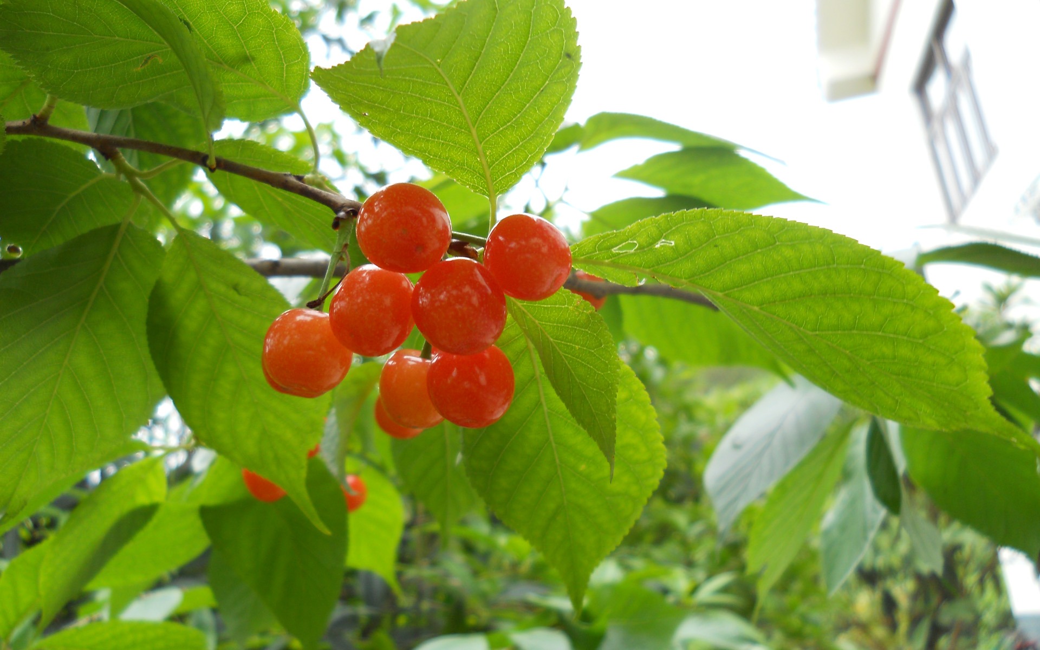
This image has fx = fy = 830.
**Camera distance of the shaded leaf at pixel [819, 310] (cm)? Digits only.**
15.6

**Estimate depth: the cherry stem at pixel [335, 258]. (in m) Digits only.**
0.154

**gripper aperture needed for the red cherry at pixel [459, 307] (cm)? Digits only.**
1.6

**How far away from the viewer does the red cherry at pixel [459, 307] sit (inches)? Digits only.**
5.3

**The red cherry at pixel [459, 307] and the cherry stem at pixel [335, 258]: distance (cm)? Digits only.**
3.2

